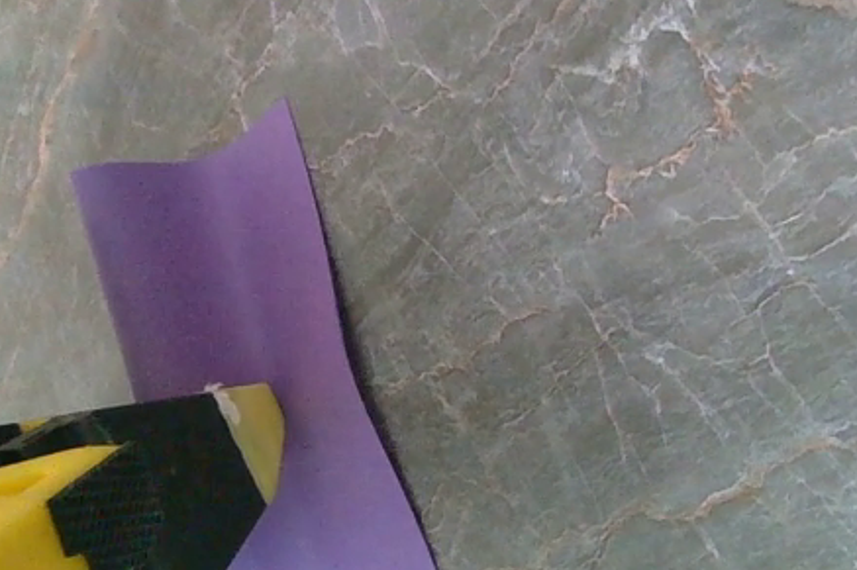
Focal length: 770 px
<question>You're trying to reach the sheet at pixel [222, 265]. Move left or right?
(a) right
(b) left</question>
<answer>(b)</answer>
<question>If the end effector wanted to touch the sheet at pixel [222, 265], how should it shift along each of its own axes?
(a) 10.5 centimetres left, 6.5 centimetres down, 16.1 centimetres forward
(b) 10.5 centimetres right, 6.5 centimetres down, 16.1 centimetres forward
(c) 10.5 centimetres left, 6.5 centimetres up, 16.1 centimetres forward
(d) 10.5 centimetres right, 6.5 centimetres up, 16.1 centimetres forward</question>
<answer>(a)</answer>
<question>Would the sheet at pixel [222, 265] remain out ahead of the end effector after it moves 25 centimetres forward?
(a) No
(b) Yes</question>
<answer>(a)</answer>
